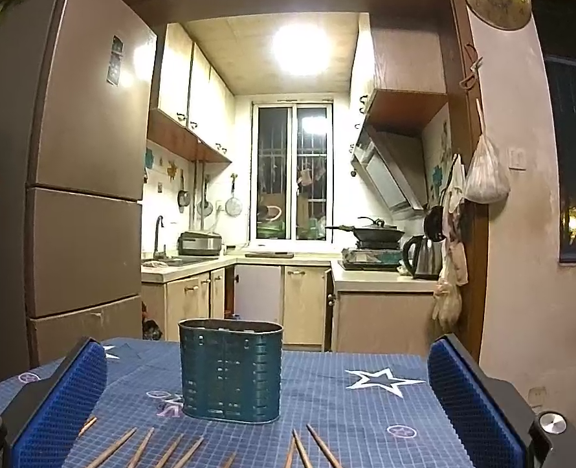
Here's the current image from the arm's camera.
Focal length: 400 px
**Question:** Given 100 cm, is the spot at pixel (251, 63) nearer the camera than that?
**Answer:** No

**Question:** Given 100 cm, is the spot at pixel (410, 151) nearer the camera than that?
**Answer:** No

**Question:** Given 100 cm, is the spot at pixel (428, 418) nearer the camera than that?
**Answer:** Yes

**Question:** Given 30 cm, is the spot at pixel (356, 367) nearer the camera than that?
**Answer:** No

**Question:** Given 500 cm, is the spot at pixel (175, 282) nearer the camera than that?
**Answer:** Yes

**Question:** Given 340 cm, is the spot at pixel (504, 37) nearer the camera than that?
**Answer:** Yes

